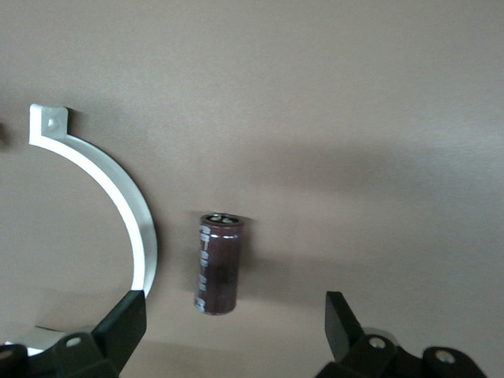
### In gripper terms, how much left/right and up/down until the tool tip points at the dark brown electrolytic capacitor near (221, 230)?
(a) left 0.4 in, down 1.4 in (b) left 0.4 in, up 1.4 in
b

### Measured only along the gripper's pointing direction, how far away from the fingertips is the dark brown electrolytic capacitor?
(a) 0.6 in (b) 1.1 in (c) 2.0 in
b

